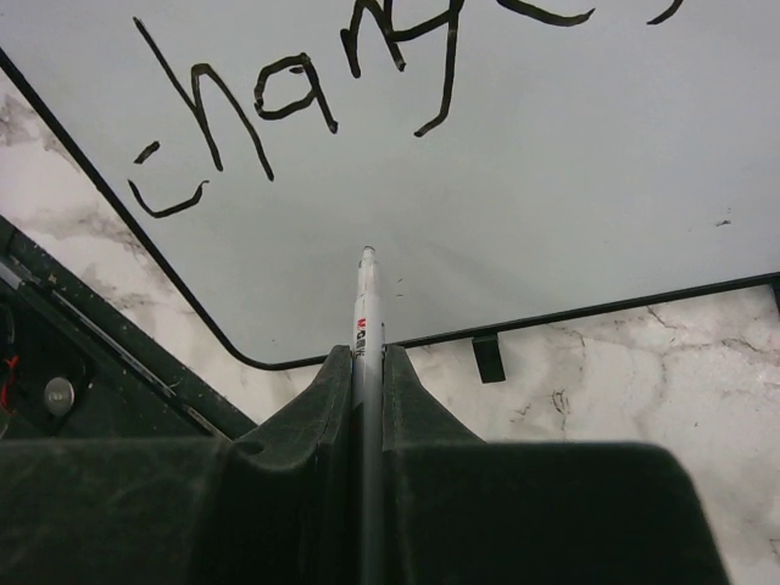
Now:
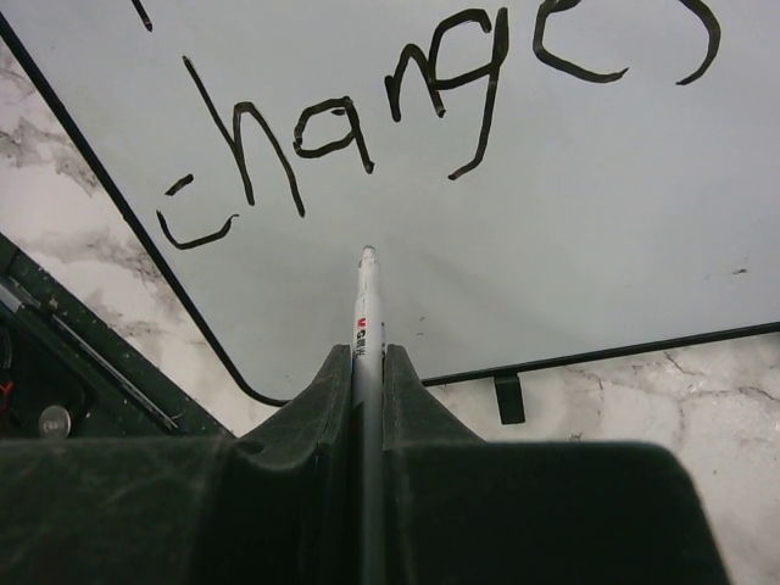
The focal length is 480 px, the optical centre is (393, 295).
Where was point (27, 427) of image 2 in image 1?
[34, 397]
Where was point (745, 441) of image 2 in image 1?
[728, 394]
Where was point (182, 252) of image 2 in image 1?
[157, 221]
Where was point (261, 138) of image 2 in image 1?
[222, 101]
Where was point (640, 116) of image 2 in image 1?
[607, 60]
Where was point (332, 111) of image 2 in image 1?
[290, 69]
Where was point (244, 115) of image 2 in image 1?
[202, 77]
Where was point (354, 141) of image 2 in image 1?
[315, 101]
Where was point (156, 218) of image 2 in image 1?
[129, 187]
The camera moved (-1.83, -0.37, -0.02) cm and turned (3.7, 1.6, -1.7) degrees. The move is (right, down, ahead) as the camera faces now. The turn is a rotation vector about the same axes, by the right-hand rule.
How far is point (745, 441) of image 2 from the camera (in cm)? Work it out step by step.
Same point in image 1: (728, 394)
Lens distortion: small
Corrected for the turn = (728, 394) rotated by (-3.7, -1.6, 1.7) degrees = (710, 434)
Disparity in x = 710 - 745 = -35 px
Pixels from centre = 710 - 393 = 317 px
Depth = (focal length * move right - pixels from centre * move ahead) / disparity = (480 * (-1.83) - 317 * (-0.02)) / (-35) = (-878.4 - (-6.34)) / (-35) = -872.06 / (-35) = 24.9 cm
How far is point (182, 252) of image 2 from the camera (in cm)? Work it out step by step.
Same point in image 1: (157, 221)
Lens distortion: small
Corrected for the turn = (157, 221) rotated by (-3.7, -1.6, 1.7) degrees = (144, 244)
Disparity in x = 144 - 182 = -38 px
Pixels from centre = 144 - 393 = -249 px
Depth = (focal length * move right - pixels from centre * move ahead) / disparity = (480 * (-1.83) - (-249) * (-0.02)) / (-38) = (-878.4 - 4.98) / (-38) = -883.38 / (-38) = 23.2 cm
